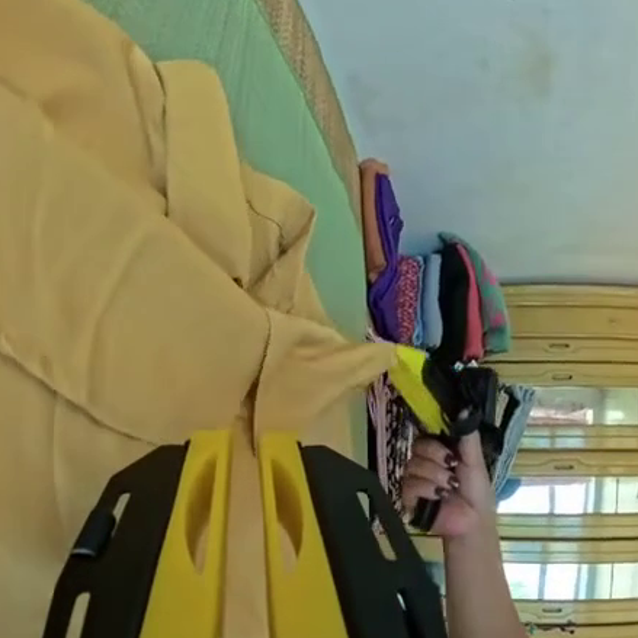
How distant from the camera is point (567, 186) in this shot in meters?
1.447

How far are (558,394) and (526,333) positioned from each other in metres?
0.356

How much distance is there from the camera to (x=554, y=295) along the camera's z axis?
6.984 feet

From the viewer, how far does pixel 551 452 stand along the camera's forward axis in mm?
1865

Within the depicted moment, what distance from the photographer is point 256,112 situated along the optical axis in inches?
18.30

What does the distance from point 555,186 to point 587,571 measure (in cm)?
181.5

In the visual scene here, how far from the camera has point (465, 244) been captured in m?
1.811

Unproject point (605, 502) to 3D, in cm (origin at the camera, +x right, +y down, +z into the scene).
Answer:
(154.8, 80.7, 172.0)

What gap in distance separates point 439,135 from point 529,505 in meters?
1.739

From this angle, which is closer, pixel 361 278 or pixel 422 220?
pixel 361 278

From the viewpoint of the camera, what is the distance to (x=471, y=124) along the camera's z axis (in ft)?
4.014

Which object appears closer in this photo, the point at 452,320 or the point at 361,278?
the point at 361,278

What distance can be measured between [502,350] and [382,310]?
2.571 feet

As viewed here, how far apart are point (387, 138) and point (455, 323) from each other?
77.5cm

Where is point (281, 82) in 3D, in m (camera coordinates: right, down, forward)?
(-0.043, -0.365, 0.590)

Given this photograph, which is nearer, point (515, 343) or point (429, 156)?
point (429, 156)

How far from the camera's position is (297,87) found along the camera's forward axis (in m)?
0.684

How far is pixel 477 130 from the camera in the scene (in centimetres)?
124.8

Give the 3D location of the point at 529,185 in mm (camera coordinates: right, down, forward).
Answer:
(799, -546, 1475)

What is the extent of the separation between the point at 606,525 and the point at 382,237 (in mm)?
1846

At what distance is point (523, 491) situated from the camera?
1.865 metres
